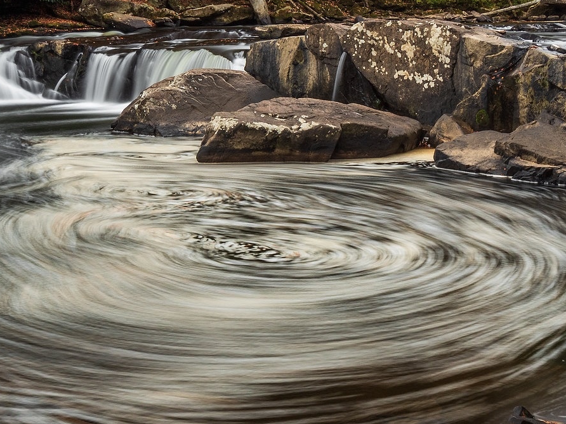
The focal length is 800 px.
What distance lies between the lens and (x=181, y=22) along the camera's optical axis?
21997 mm

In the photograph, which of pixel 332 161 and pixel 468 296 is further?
pixel 332 161

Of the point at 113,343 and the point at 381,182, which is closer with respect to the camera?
the point at 113,343

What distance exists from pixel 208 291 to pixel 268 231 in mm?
1619

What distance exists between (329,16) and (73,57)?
11142 millimetres

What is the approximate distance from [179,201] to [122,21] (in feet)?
47.1

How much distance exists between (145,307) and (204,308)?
365 millimetres

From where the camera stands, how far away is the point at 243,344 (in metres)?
4.33

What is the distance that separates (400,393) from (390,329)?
0.86m

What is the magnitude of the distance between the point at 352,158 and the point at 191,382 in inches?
246

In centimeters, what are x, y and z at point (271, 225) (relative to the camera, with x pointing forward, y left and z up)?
(689, 10, -11)

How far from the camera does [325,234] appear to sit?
6.69 metres

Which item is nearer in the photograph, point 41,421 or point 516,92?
point 41,421

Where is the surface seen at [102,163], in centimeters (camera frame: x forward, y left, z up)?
(945, 215, 57)

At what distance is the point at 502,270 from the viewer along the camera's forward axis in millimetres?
5888

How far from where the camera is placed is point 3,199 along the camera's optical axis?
7.88 meters

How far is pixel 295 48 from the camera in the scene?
11230mm

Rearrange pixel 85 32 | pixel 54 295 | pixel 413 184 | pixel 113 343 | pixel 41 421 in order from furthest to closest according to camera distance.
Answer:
pixel 85 32 > pixel 413 184 > pixel 54 295 > pixel 113 343 > pixel 41 421

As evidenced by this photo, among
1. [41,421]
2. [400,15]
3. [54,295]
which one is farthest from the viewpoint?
[400,15]

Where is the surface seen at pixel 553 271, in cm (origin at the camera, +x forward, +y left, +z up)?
(589, -192, -42)

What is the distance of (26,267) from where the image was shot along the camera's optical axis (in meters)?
5.73

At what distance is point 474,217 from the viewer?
7341mm

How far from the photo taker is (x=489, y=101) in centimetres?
986
